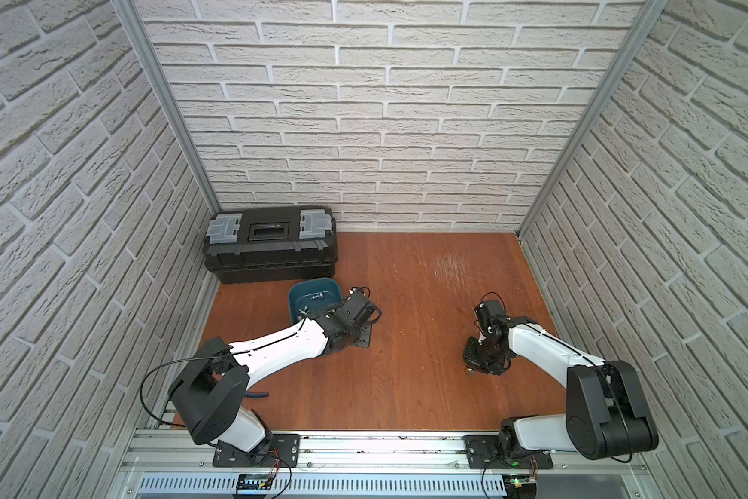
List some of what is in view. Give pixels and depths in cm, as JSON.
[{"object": "black plastic toolbox", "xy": [266, 243], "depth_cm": 95.3}]
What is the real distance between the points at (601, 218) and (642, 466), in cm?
62.6
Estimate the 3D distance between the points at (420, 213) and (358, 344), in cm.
63.5
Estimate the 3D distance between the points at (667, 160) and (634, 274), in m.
0.265
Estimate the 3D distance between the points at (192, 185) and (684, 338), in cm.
135.0
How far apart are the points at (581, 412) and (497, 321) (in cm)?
24.6
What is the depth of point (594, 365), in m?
0.475
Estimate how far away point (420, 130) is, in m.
0.950
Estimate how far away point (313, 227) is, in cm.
99.3
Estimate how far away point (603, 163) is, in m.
0.861
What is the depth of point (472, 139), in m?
0.976
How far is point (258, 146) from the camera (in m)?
0.995
